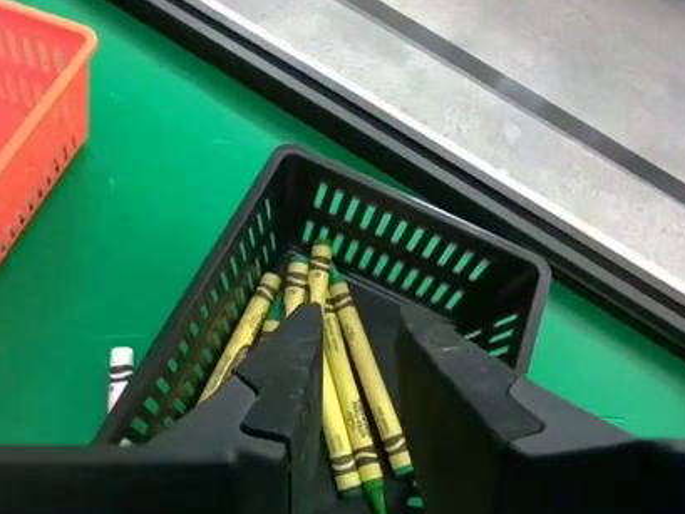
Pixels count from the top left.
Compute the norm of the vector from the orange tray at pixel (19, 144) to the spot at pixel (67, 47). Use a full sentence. In the real scene, the orange tray at pixel (19, 144) and the spot at pixel (67, 47) are separated by 5.6 cm, point to point.
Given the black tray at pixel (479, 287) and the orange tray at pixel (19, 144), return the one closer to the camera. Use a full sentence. Of the orange tray at pixel (19, 144) and the black tray at pixel (479, 287), the one nearer the lens is the orange tray.
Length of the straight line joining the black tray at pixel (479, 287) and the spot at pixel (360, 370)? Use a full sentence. The black tray at pixel (479, 287) and the spot at pixel (360, 370) sit about 5.8 cm from each other.
